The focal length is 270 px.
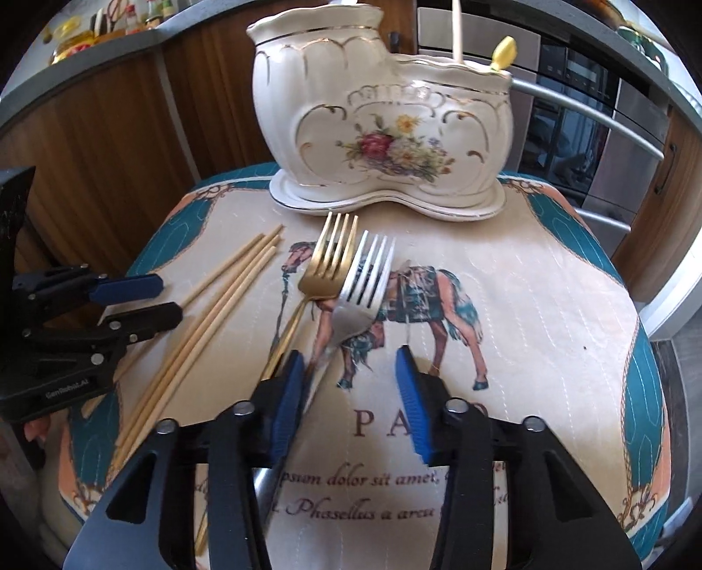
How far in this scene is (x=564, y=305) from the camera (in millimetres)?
134

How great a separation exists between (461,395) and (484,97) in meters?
0.155

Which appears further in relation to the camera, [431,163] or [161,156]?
[161,156]

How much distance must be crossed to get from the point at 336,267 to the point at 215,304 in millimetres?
81

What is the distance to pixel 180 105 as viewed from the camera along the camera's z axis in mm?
370

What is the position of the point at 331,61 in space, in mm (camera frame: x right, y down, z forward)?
(-10, -118, 102)

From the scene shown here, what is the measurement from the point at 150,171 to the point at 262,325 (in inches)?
18.50

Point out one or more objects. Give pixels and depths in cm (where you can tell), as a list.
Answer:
- yellow-tipped utensil (503, 53)
- silver fork (364, 281): 15.9 cm
- gold fork (325, 263): 16.9 cm
- steel oven (592, 110)

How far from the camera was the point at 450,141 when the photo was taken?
4.96 inches

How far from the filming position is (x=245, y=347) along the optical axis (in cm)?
13.7

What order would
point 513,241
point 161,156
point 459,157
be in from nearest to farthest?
point 459,157 < point 513,241 < point 161,156

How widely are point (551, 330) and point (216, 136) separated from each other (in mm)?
598

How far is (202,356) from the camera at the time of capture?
13.4 cm

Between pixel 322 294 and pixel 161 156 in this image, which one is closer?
pixel 322 294

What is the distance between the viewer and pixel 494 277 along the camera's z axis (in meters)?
0.153

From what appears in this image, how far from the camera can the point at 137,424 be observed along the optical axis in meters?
0.105

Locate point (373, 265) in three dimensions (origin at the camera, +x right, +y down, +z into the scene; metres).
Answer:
(0.014, -0.015, 0.167)

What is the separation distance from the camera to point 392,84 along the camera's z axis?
118 mm
